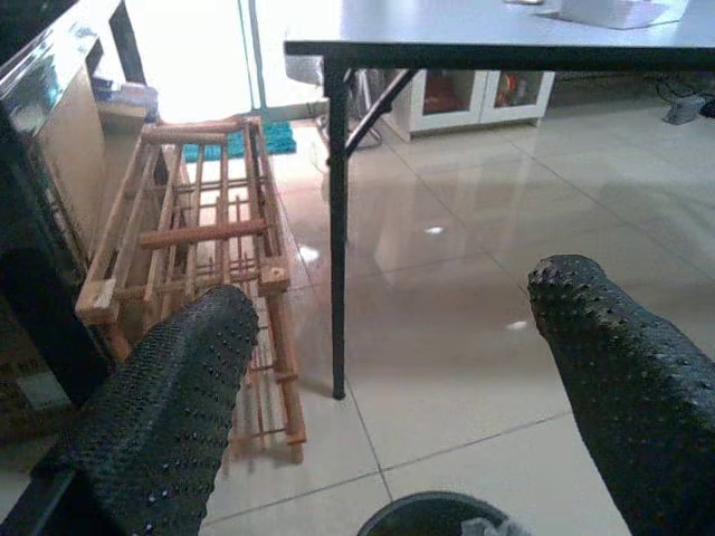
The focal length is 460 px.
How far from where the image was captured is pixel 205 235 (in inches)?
23.49

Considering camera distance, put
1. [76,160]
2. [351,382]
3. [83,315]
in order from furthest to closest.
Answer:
[351,382], [76,160], [83,315]

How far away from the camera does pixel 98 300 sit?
20.13 inches

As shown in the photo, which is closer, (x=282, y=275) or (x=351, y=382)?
(x=282, y=275)

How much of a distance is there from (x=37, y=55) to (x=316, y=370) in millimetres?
737

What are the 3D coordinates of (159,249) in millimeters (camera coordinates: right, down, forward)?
(-258, -21, 586)

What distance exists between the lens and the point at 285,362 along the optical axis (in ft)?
2.195

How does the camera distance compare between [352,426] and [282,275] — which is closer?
[282,275]

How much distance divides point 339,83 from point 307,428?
652 millimetres

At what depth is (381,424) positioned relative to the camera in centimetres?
91.9

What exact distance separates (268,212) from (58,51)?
353mm

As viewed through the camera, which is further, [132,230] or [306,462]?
[306,462]

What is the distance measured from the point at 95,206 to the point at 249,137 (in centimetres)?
30.2

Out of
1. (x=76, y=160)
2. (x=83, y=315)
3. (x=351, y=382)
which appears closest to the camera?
(x=83, y=315)

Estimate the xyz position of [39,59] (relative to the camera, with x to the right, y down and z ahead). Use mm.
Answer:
(-388, -249, 554)

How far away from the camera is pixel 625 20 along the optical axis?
0.564 metres

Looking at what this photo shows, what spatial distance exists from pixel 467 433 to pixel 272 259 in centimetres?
56.6

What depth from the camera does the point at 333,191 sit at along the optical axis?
0.682 meters

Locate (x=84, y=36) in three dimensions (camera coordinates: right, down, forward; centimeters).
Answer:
(-46.1, -38.4, 76.4)

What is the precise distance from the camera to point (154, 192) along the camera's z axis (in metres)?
0.752

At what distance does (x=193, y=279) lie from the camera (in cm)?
54.8

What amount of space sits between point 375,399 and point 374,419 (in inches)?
1.86

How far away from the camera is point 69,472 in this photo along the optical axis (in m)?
0.143
